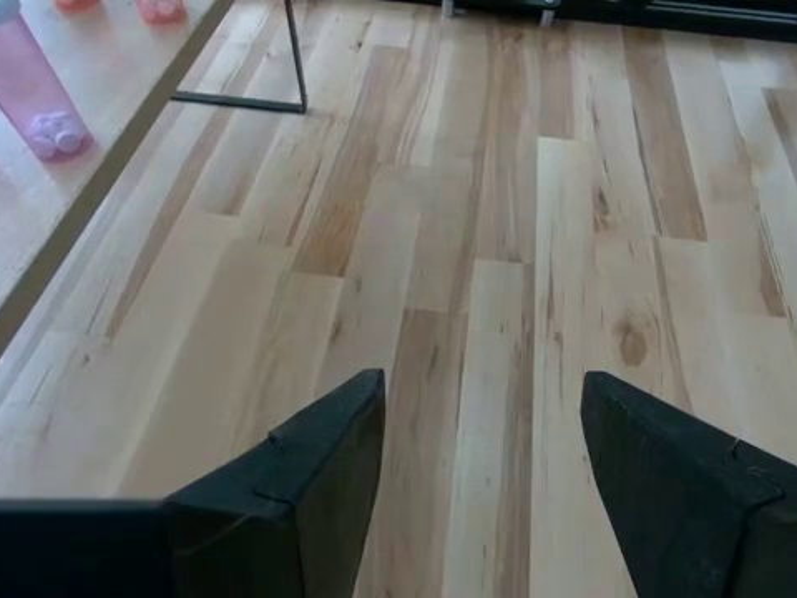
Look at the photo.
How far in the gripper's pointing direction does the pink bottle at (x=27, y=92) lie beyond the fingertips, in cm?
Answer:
~11.8 centimeters
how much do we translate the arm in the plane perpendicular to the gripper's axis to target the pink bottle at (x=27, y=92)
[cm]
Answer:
16.8 centimeters left, 6.2 centimeters up
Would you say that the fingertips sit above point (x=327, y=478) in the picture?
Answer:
yes
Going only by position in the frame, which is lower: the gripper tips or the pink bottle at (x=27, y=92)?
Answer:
the gripper tips
